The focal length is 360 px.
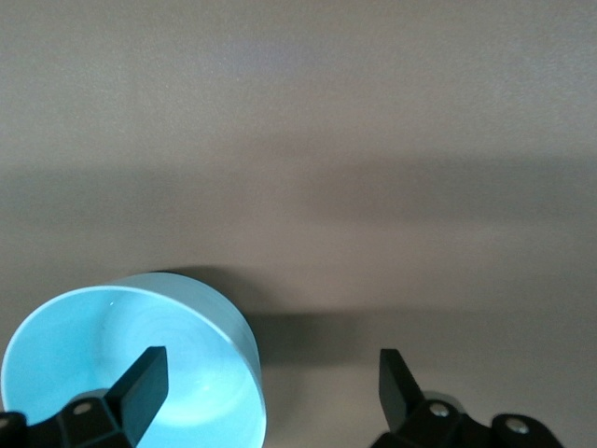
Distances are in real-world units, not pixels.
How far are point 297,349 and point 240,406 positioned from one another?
0.04 m

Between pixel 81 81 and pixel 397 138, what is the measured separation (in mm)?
150

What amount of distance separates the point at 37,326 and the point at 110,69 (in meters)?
0.12

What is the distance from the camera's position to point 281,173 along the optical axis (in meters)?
0.17

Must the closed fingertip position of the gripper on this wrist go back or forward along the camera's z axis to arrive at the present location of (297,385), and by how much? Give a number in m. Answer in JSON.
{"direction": "forward", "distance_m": 0.036}

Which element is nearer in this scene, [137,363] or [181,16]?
[137,363]

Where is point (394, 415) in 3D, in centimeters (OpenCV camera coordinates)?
(3.2, 6.6, 12.4)

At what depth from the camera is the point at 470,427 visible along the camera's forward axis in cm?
10.2

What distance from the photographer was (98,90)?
16.8 cm

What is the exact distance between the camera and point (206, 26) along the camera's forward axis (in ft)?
0.52

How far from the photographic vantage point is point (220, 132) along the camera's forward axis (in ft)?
0.56

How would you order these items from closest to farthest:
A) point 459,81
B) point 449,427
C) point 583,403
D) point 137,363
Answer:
1. point 449,427
2. point 137,363
3. point 459,81
4. point 583,403

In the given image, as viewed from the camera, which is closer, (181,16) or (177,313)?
(181,16)

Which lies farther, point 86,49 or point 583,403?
point 583,403

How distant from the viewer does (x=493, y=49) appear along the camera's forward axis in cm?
15.2

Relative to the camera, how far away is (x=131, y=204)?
0.18 m

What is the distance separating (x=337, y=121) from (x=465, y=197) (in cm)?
6.9

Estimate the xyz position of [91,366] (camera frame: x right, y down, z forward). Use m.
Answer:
(-0.116, 0.078, 0.198)

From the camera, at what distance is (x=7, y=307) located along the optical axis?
7.99 inches

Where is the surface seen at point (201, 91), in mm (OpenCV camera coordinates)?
(-46, -61, 165)

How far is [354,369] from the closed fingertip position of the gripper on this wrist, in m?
0.05

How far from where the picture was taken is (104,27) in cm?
16.1

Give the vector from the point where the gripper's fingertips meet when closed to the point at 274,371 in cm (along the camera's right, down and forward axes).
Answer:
(-0.4, 2.1, 3.5)

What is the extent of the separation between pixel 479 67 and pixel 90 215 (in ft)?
0.65

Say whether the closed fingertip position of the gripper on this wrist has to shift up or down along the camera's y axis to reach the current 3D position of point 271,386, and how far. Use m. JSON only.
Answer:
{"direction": "down", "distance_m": 0.031}

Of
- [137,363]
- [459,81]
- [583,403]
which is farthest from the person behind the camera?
[583,403]
